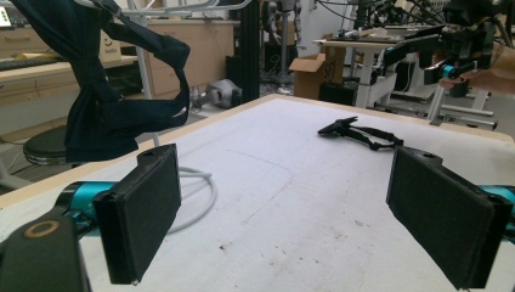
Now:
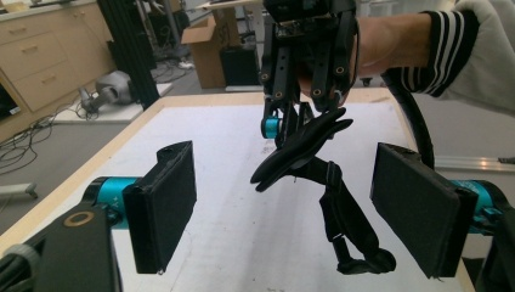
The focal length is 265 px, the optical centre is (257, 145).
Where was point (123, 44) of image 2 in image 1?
[247, 56]
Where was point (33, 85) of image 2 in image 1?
[163, 75]
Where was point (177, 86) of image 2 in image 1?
hidden
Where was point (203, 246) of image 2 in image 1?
[301, 181]
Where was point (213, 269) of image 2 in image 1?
[307, 196]
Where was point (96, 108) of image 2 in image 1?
[200, 105]
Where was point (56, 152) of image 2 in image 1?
hidden
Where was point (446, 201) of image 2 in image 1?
on the gripper
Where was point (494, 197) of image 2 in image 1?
on the gripper
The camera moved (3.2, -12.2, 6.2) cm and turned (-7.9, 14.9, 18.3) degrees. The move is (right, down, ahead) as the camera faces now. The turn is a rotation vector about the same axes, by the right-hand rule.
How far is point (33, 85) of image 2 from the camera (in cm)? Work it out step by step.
In image 1: (163, 75)
Lens distortion: small
Corrected for the turn = (163, 75) rotated by (7.9, -14.9, -18.3) degrees = (41, 73)
Parallax in y = 73 - 85 = -12 px
Pixels from centre = 73 - 145 = -72 px
Depth = (focal length × move down - pixels from centre × move ahead) / parallax = (265 × (-12.2) - (-72) × 6.2) / (-12) = (-3233 - (-446.4)) / (-12) = -2786.6 / (-12) = 232.2 cm
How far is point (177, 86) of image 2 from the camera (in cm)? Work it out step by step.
In image 1: hidden, so can't triangulate
Depth ≈ 255.4 cm
